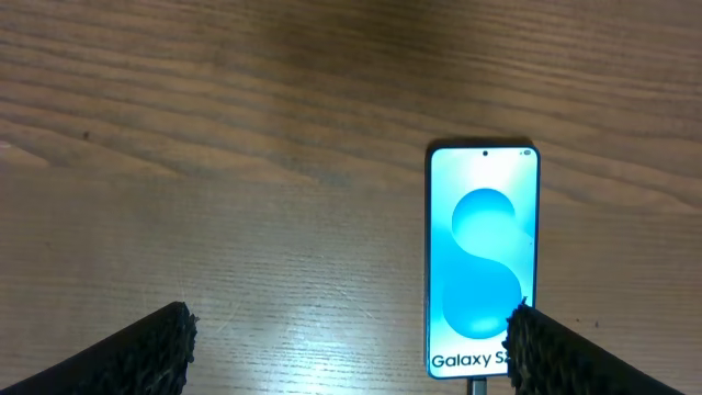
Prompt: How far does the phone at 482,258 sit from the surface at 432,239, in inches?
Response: approx. 1.4 in

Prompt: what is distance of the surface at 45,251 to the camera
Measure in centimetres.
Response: approx. 21.4 cm

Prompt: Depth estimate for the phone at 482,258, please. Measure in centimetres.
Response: approx. 23.4 cm

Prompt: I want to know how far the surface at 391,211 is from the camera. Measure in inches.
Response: approx. 9.2 in

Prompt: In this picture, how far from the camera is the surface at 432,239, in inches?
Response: approx. 9.1 in

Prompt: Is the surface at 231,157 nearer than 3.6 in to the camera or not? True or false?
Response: false

